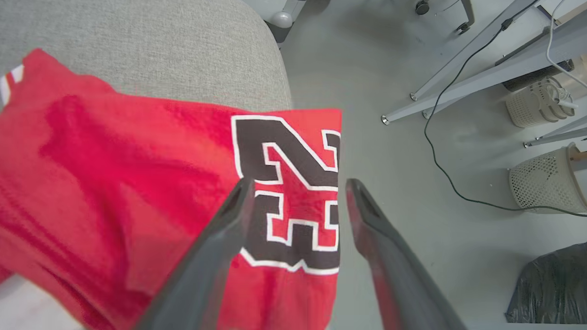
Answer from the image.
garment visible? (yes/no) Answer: yes
